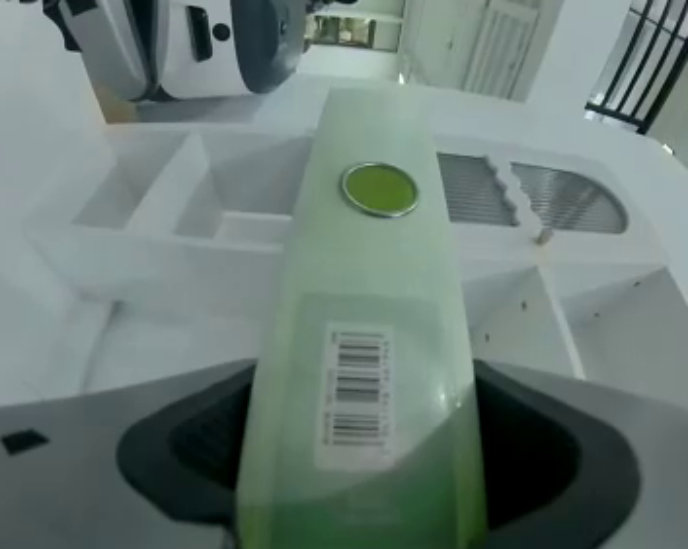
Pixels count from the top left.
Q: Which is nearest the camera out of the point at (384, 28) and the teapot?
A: not in this picture
